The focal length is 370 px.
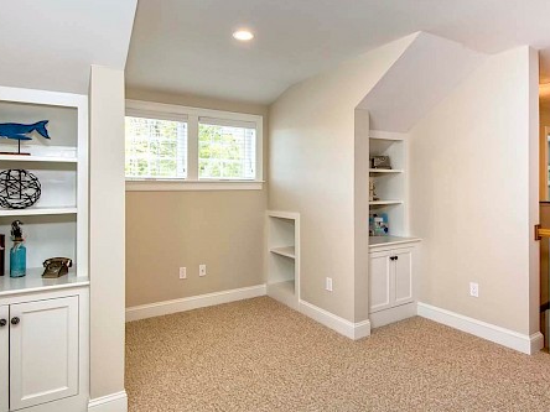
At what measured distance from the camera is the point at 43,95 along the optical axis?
2.11 meters

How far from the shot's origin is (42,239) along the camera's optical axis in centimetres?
244

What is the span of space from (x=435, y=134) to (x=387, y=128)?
44 cm

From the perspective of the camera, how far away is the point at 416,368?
2.58 meters

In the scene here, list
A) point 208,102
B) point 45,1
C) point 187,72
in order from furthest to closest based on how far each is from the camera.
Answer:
point 208,102
point 187,72
point 45,1

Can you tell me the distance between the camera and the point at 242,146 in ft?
14.0

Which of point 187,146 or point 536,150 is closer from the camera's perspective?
point 536,150

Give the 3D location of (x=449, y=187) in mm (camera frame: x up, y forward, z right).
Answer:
(168, 3346, 1572)

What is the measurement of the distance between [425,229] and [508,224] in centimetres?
79

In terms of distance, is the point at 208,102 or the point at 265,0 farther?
the point at 208,102

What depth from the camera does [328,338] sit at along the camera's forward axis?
311 cm

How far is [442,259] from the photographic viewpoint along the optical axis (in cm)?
344

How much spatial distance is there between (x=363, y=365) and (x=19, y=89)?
2755 mm

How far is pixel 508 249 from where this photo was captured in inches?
115

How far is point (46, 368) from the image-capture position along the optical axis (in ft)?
6.61

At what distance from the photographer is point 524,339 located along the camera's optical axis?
2.80 m

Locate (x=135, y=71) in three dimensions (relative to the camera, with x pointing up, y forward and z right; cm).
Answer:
(115, 319, -119)

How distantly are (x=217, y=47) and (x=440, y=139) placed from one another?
212 cm

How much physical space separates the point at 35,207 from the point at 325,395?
6.98 feet

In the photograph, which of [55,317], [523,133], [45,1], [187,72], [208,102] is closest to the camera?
[45,1]

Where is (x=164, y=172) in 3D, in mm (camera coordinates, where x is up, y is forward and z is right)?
(338, 3765, -1120)

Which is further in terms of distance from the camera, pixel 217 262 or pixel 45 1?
pixel 217 262

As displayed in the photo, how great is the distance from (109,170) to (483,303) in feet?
9.92
